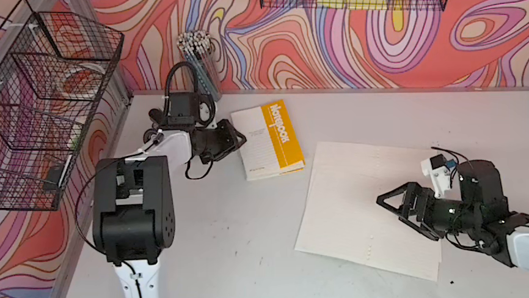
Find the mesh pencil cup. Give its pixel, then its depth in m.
(197, 45), 1.067 m
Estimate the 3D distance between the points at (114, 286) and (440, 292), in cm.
60.2
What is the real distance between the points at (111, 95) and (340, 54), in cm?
62.6
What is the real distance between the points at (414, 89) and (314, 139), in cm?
33.9
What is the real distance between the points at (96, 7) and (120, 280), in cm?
70.8
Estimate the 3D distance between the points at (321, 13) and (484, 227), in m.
0.643
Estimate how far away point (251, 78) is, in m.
1.235
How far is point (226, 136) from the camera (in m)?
0.959
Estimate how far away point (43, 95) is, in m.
0.839
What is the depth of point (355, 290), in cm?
89.0
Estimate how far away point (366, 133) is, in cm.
113.0
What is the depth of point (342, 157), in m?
1.074
